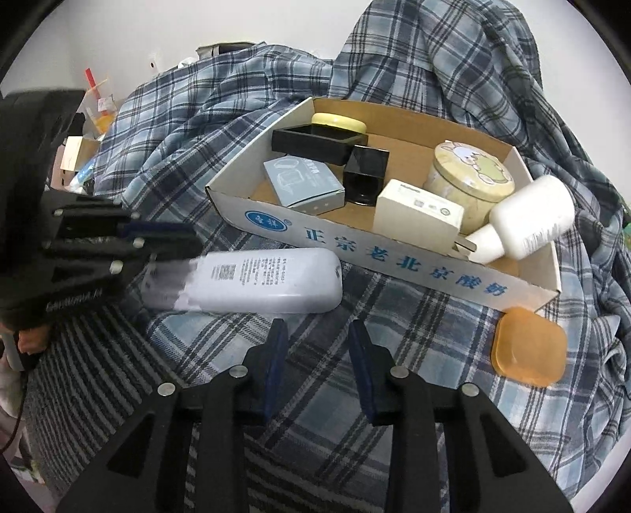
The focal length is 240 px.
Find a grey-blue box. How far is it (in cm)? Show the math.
Position in the image: (302, 186)
Edges: (275, 193), (334, 174)
Size in the image = sqrt((334 - 275)^2 + (193 - 174)^2) = 62 px
Physical size: about 4.6 cm
Distance from the camera = focal length * physical size / size in the image = 240 * 4.6 / 62 = 17.8 cm
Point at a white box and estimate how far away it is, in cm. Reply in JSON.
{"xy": [416, 215], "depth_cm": 11.7}
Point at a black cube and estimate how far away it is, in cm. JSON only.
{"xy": [365, 174], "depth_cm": 15.8}
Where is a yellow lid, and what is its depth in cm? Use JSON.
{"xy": [337, 120], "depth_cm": 20.6}
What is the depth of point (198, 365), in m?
0.12
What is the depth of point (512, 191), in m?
0.12
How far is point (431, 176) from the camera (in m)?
0.16
